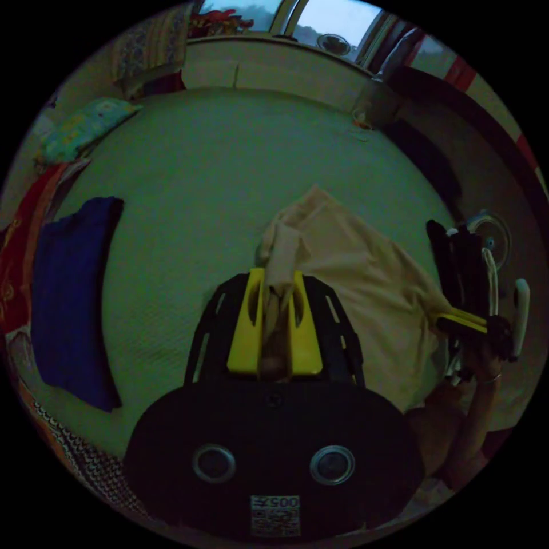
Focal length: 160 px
<question>Between the bed @ 217,171 and the point at 156,211, which is nearer the lens?</question>
<answer>The point at 156,211</answer>
<question>Between the point at 253,150 and the skin tone short sleeve @ 349,274, which is nearer the lens?</question>
<answer>The skin tone short sleeve @ 349,274</answer>
<question>Between the point at 172,378 and the point at 217,166, which is nearer the lens?</question>
<answer>The point at 172,378</answer>
<question>what is distance of the point at 239,237 to the camera</question>
<answer>330 mm</answer>
<question>What's the camera's distance to the point at 325,249?</question>
<answer>359 mm</answer>
